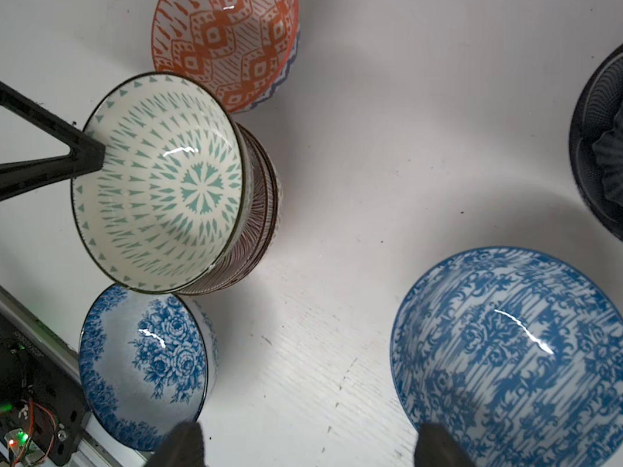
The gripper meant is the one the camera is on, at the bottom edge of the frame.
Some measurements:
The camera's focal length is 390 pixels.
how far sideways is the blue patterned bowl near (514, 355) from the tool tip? 132 millimetres right
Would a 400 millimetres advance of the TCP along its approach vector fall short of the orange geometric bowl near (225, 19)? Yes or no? no
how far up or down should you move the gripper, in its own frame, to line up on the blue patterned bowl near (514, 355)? 92 millimetres down
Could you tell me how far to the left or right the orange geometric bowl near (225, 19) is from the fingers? 63 millimetres left
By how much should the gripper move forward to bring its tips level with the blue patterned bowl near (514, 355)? approx. 123 millimetres
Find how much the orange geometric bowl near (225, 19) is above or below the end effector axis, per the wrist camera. 82 millimetres up
